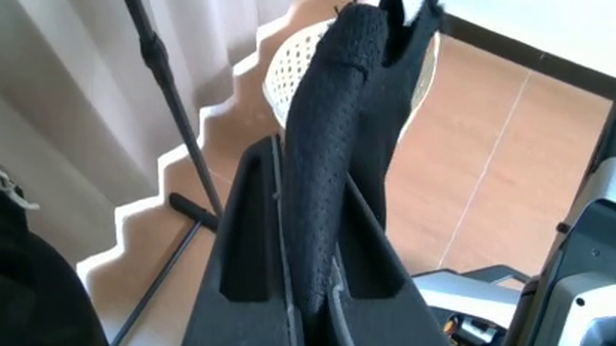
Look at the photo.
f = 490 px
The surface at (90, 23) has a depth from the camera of 0.80 m.
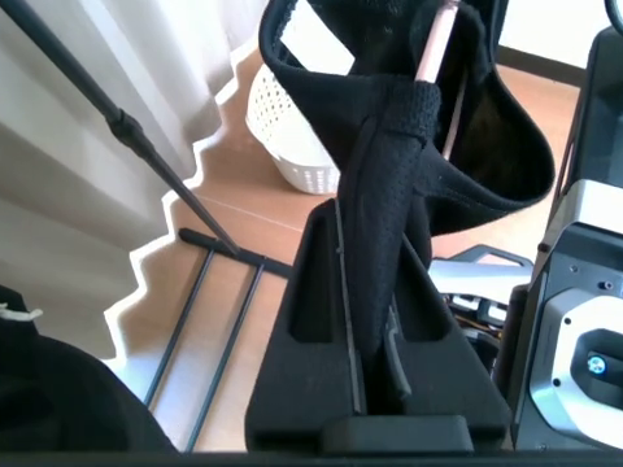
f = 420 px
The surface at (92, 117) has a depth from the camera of 0.80 m.
